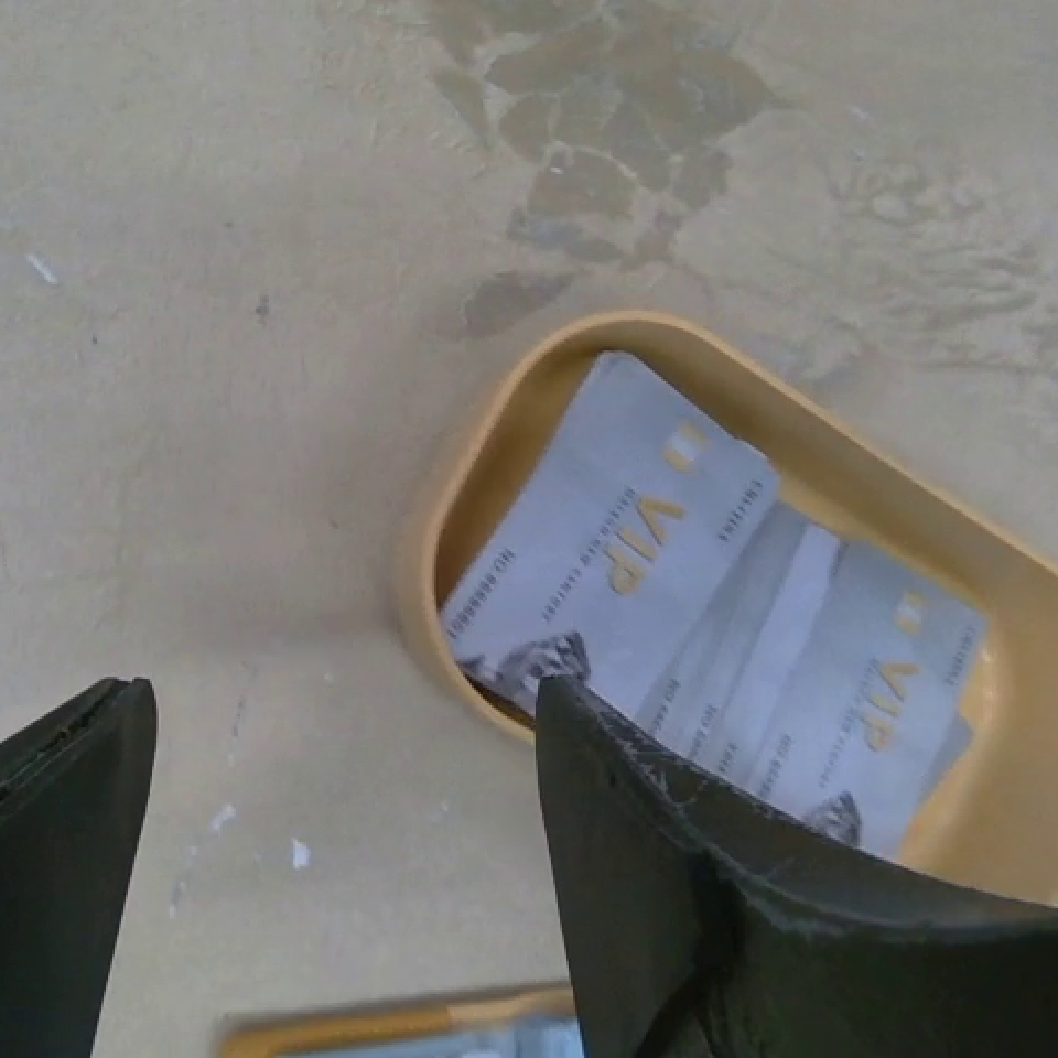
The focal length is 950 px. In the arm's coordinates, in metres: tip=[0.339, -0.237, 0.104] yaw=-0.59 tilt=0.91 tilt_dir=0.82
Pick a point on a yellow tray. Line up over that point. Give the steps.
Yellow tray: pixel (1010, 825)
Spot straight below the gripper: (284, 662)
Error right in the image ≈ 0.199 m
Error up in the image ≈ -0.045 m
Image right, in the arm's axes = (cos(yaw), sin(yaw)) = (cos(-0.59), sin(-0.59)) = (0.831, -0.556)
Image up, in the arm's axes = (-sin(yaw), cos(yaw)) = (0.556, 0.831)
Move = error right × image right + error up × image up = 0.199 × (0.831, -0.556) + (-0.045) × (0.556, 0.831) = (0.140, -0.148) m
New position = tip + move = (0.339, -0.237) + (0.140, -0.148) = (0.479, -0.385) m
Distance to move = √(0.140² + (-0.148)²) = 0.204 m
Lined up before moving (within 0.02 m)? 0.204 ≥ 0.02, so no
